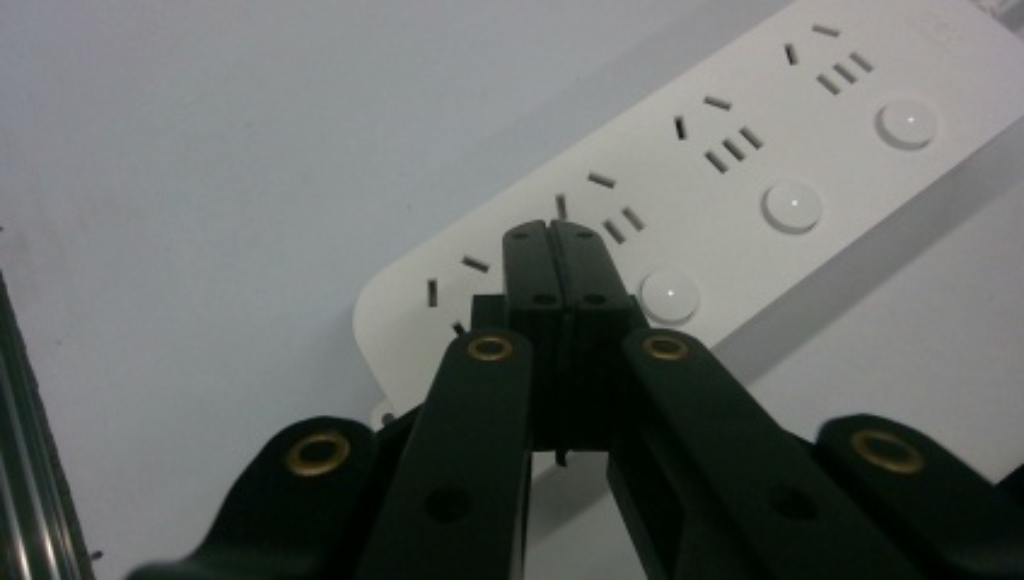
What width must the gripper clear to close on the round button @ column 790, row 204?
1.5 cm
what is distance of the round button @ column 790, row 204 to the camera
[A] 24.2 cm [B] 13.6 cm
B
